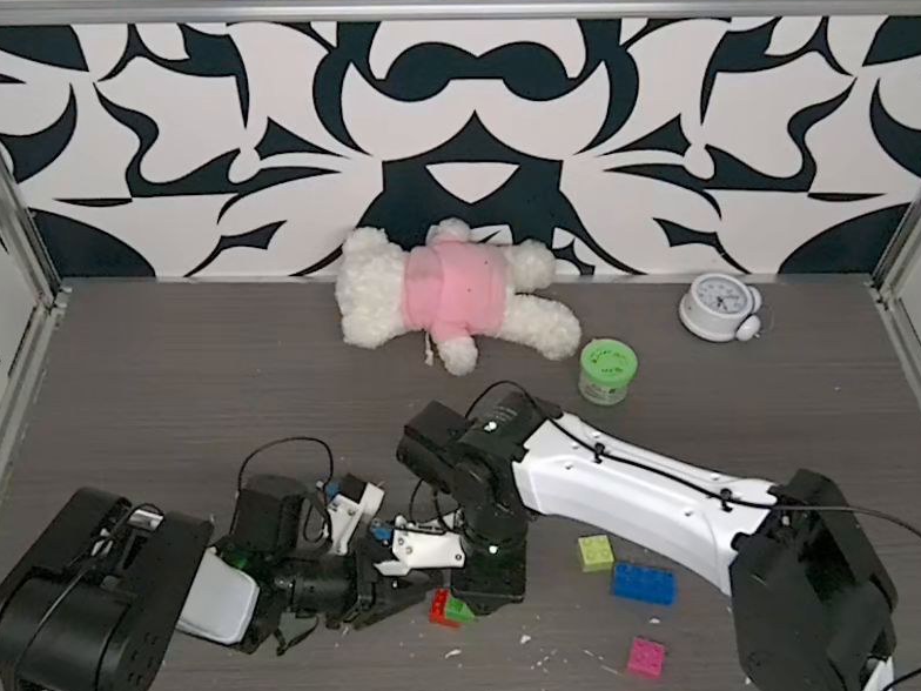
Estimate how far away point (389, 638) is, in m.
0.91
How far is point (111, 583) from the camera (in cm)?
58.1
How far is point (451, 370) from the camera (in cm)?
111.9
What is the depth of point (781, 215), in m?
1.20
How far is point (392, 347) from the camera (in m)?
1.14
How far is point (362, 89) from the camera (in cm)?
105.7
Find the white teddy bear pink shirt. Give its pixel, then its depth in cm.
(463, 292), 109.7 cm
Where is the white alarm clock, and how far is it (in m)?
(718, 304), 1.161 m
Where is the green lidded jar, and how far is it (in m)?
(606, 366), 1.082 m
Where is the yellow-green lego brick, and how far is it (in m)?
(595, 557), 0.956 m
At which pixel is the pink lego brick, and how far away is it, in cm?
(646, 659), 87.9 cm
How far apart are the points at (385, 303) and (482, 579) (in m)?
0.42
